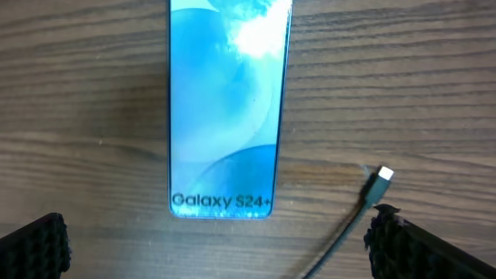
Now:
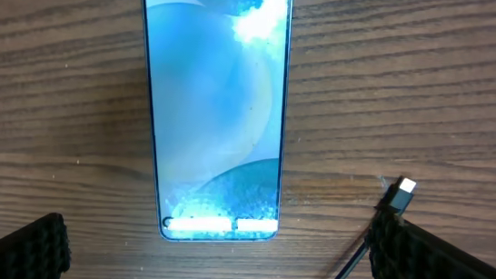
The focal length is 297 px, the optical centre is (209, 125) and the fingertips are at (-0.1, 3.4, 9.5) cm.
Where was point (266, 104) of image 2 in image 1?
[267, 97]
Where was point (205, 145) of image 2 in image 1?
[213, 131]
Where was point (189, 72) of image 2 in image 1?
[203, 67]
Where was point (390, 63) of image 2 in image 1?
[371, 67]
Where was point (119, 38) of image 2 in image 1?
[145, 36]
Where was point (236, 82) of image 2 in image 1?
[242, 77]
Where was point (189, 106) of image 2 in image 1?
[202, 97]
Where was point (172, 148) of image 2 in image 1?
[185, 133]
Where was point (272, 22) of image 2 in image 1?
[274, 28]
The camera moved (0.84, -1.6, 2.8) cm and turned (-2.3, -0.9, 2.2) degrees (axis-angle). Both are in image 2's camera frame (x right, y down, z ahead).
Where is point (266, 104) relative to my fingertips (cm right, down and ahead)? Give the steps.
Same point in image 1: (267, 97)
Lens distortion: small
Without the rotation = (267, 97) rotated by (2.3, 0.9, -2.2) degrees = (271, 82)
Parallax in y = 82 - 104 = -22 px
Pixels from centre = 82 - 125 = -43 px
Depth = (focal length * move down - pixels from centre * move ahead) / parallax = (297 * (-1.6) - (-43) * 2.8) / (-22) = (-475.2 - (-120.4)) / (-22) = -354.8 / (-22) = 16.1 cm
Right of the camera = (x - centre x) * depth / focal length = (266 - 209) * 16.1 / 297 = 3.1 cm
Down from the camera = (y - centre y) * depth / focal length = (104 - 125) * 16.1 / 297 = -1.1 cm
Offset = (right, down, depth) - fingertips = (3.1, -1.1, 16.1) - (-0.1, 3.4, 9.5) = (3.2, -4.5, 6.6) cm
Would closing now pinch that exact spot? no
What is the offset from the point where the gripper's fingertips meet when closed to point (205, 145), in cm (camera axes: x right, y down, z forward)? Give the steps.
Same point in image 1: (213, 131)
Lens distortion: small
Without the rotation = (213, 131) rotated by (2.3, 0.9, -2.2) degrees = (218, 119)
Parallax in y = 119 - 145 = -26 px
Pixels from centre = 119 - 125 = -6 px
Depth = (focal length * move down - pixels from centre * move ahead) / parallax = (297 * (-1.6) - (-6) * 2.8) / (-26) = (-475.2 - (-16.8)) / (-26) = -458.4 / (-26) = 17.6 cm
Right of the camera = (x - centre x) * depth / focal length = (205 - 209) * 17.6 / 297 = -0.2 cm
Down from the camera = (y - centre y) * depth / focal length = (145 - 125) * 17.6 / 297 = 1.2 cm
Offset = (right, down, depth) - fingertips = (-0.2, 1.2, 17.6) - (-0.1, 3.4, 9.5) = (-0.1, -2.2, 8.1) cm
Would closing now pinch that exact spot? no
